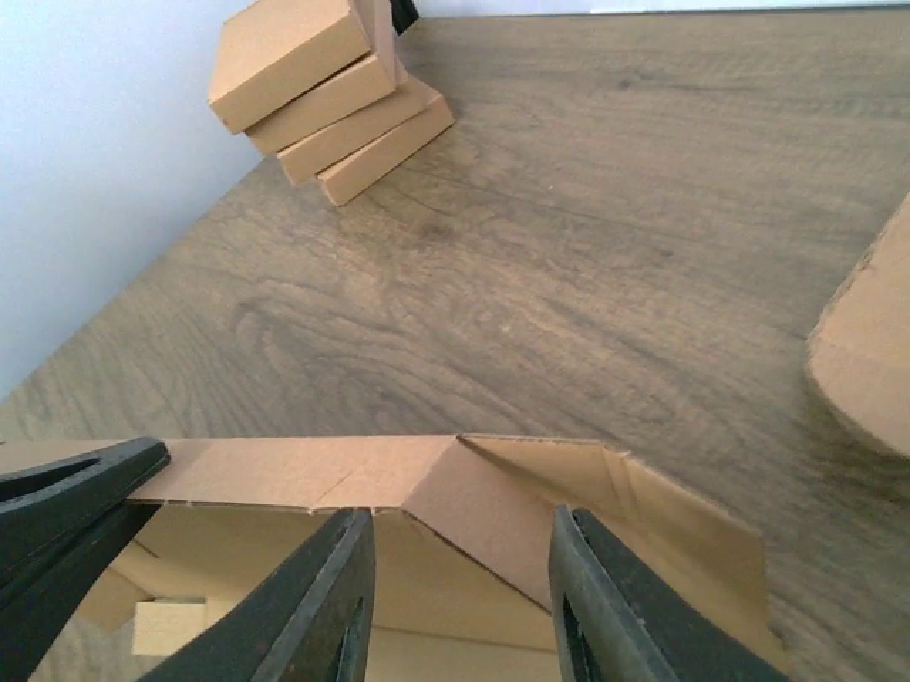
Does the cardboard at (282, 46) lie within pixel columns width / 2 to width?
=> No
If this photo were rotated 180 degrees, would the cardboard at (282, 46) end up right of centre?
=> Yes
